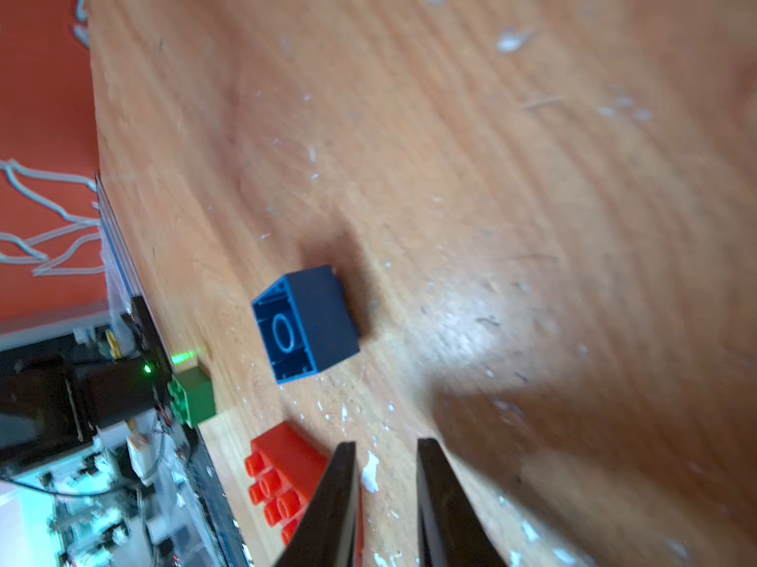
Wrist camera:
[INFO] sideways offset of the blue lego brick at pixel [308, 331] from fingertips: Left 1.0 in.
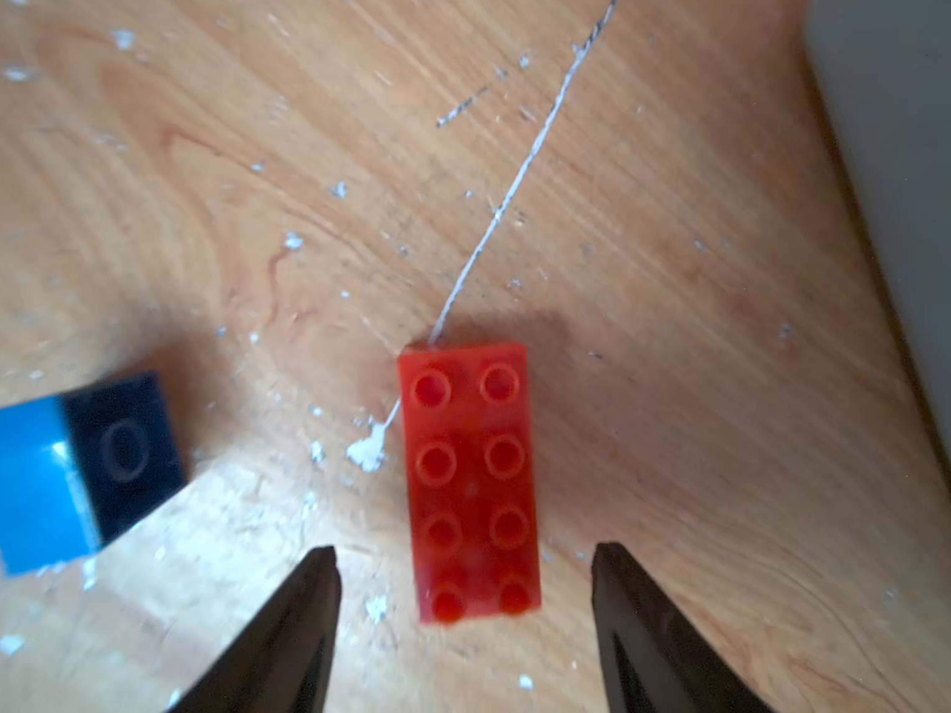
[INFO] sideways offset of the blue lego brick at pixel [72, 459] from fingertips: Left 3.2 in.
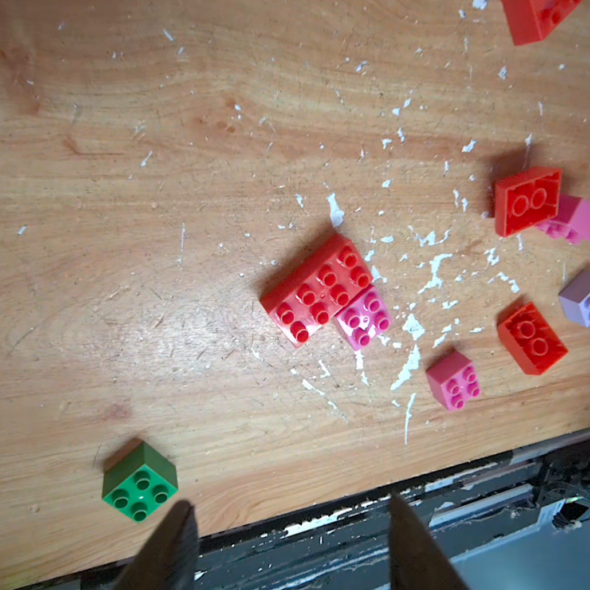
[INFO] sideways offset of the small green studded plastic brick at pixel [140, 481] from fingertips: Left 3.4 in.
